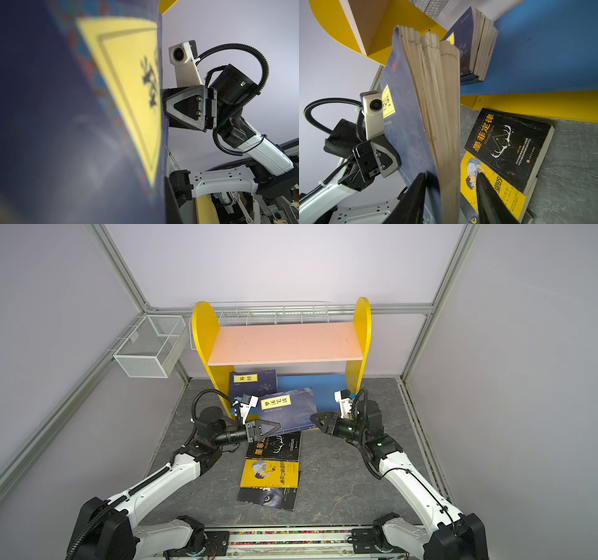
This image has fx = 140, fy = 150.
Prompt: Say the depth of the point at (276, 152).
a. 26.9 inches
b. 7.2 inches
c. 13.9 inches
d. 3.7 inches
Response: c

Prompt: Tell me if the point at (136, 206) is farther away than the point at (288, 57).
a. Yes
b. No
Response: b

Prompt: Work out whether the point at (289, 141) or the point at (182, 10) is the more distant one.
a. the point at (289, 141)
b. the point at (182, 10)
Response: a

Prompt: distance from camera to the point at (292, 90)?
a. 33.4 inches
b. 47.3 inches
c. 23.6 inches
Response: c

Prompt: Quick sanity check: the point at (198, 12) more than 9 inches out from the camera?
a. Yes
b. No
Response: a

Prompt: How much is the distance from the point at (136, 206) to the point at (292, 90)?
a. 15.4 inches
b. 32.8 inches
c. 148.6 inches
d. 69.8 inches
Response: b

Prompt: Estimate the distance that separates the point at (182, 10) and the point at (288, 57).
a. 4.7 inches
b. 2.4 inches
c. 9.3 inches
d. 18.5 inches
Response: d

